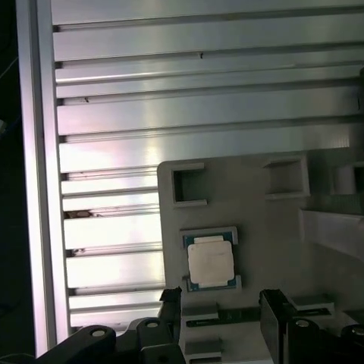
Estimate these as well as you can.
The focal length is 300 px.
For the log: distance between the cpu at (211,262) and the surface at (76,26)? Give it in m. Approx. 0.283m.
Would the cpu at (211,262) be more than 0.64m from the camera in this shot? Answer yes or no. No.
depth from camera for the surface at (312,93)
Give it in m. Approx. 0.308m.
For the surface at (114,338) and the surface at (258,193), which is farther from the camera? The surface at (258,193).
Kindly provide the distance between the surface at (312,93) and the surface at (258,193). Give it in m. Approx. 0.121m.
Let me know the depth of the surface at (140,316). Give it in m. Approx. 0.308m.
